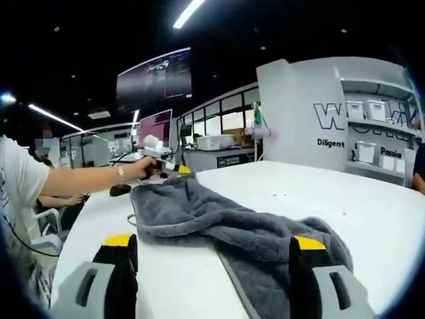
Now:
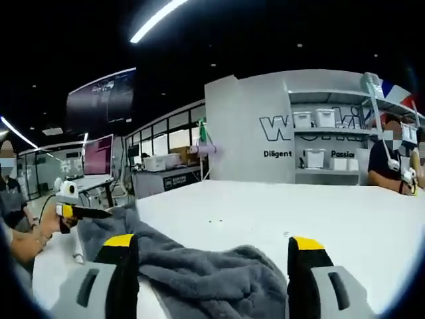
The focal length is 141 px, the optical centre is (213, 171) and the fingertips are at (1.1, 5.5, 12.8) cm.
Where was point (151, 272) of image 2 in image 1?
[223, 233]
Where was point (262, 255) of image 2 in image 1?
[328, 228]
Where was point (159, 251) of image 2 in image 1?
[235, 212]
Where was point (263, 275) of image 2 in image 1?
[332, 244]
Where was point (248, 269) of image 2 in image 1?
[321, 236]
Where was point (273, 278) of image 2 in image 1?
[339, 248]
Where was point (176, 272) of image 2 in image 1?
[254, 233]
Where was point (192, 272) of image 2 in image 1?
[271, 233]
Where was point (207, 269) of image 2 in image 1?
[285, 231]
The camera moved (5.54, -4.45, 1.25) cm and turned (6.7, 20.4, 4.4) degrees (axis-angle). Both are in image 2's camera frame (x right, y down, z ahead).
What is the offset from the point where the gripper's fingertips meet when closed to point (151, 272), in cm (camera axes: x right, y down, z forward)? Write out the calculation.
Match in image 1: (223, 233)
Lens distortion: too large to triangulate
Depth ≈ 16.3 cm
Right of the camera ≈ -9.8 cm
Down from the camera ≈ 15.8 cm
Offset = (right, down, depth) − fingertips = (-9.8, 15.8, 16.3) − (1.1, 5.5, 12.8) = (-10.9, 10.3, 3.5) cm
If I closed now, would that point be between the fingertips? no
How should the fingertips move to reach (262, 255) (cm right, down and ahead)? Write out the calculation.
Match in image 1: (328, 228)
Lens distortion: too large to triangulate
Depth ≈ 22.5 cm
Right of the camera ≈ 9.5 cm
Down from the camera ≈ 16.3 cm
Offset = (right, down, depth) − fingertips = (9.5, 16.3, 22.5) − (1.1, 5.5, 12.8) = (8.4, 10.8, 9.7) cm
If I closed now, would that point be between the fingertips? no
